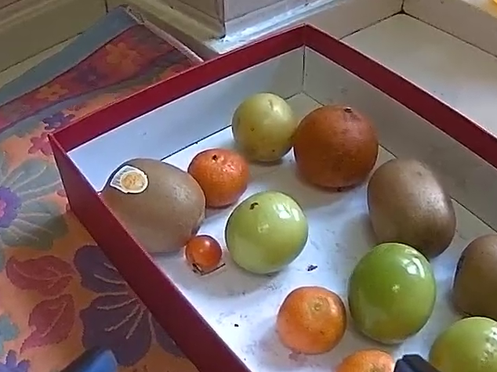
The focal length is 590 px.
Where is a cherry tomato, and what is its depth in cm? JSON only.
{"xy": [204, 254], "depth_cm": 35.3}
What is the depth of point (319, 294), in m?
0.317
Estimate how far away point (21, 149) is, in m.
0.448
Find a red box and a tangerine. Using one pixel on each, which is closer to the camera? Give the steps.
Red box: at (331, 67), depth ≈ 44.4 cm
Tangerine: at (313, 315), depth ≈ 30.8 cm
Depths: 30.8 < 44.4
Closer to the camera: tangerine
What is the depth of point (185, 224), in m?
0.350
